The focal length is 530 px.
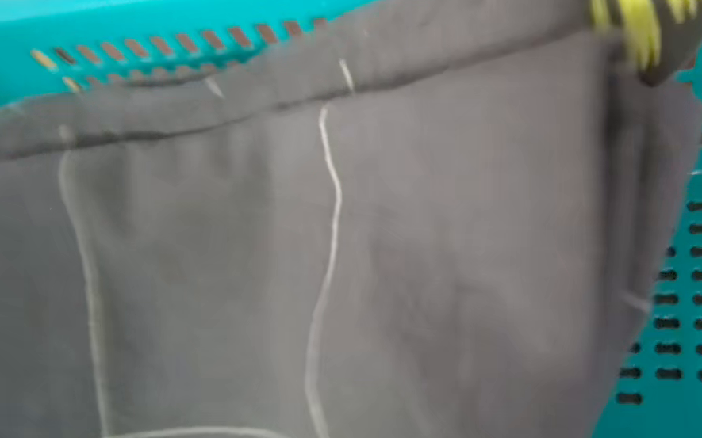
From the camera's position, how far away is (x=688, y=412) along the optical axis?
0.18 meters

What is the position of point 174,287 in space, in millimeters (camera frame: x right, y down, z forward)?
(-45, 18, 158)

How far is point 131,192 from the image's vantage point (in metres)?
0.18

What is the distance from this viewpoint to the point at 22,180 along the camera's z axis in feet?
0.62

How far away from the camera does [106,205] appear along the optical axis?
17.6 centimetres

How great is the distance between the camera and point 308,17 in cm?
16.3

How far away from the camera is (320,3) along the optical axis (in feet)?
0.52

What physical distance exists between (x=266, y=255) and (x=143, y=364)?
0.135 ft

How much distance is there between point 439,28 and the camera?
0.14 m

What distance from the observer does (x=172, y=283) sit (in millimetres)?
159

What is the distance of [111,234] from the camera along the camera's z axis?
0.17 meters

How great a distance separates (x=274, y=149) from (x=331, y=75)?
0.03 metres

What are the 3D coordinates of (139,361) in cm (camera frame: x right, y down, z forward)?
(-5.3, 3.5, 15.5)

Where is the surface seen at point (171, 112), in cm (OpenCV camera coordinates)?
(-5.6, -3.3, 19.4)
